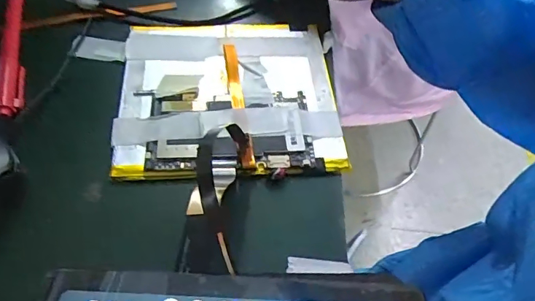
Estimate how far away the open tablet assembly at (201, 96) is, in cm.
27.9
